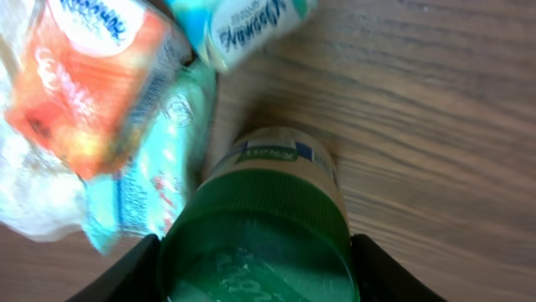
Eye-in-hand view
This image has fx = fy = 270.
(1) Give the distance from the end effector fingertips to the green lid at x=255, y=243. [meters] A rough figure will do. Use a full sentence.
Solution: The green lid at x=255, y=243 is located 0.02 m from the end effector's fingertips.
